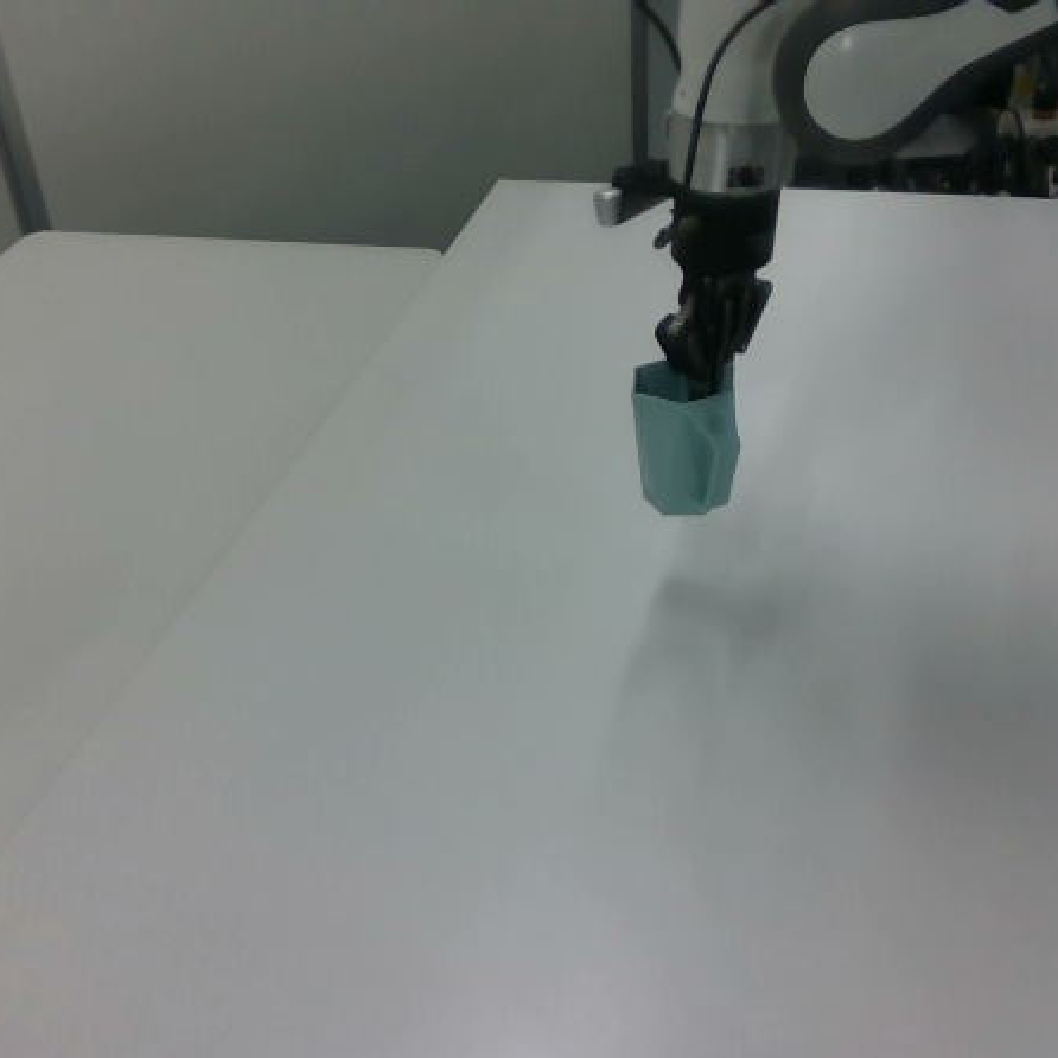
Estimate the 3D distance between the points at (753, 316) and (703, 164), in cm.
16.0
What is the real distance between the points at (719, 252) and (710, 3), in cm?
17.0
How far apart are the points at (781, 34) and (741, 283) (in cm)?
19.2
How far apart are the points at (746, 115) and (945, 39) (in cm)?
16.0
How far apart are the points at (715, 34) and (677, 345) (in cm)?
22.2
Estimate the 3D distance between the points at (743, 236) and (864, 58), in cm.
19.1
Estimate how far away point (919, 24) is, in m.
0.84
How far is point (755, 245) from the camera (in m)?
1.03
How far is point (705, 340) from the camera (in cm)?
109.2
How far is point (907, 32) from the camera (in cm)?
83.9
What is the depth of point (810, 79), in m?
0.86
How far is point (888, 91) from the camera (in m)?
0.85
